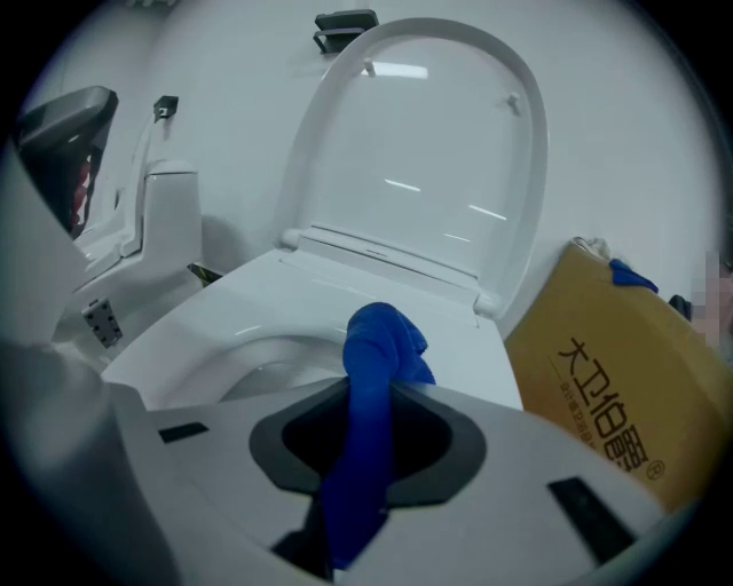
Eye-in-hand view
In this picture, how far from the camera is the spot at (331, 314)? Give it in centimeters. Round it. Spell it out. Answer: nineteen centimetres
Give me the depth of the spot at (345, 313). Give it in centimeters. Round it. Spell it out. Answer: twenty centimetres
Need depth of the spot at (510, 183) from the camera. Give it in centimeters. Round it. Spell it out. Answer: twenty centimetres
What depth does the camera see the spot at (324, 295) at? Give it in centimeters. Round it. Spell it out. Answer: twenty-one centimetres
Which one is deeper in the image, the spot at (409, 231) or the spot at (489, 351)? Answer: the spot at (409, 231)
